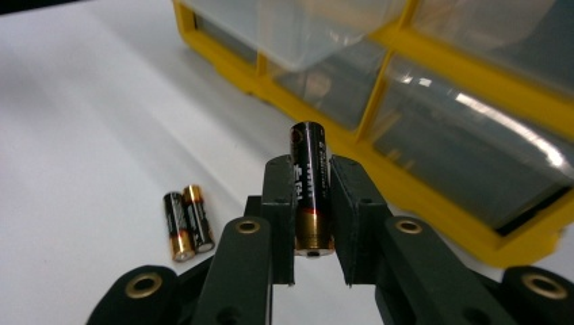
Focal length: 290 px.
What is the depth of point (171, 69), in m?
0.330
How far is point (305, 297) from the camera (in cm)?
18.2
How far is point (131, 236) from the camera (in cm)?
20.0
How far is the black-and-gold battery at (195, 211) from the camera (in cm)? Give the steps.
True size ≈ 4.9 cm
Edge pixels: (188, 185), (206, 251)
Size in pixels = √((206 - 188)² + (251 - 185)²) = 68 px
Depth = focal length × true size / size in pixels = 290 × 4.9 / 68 = 20.9 cm
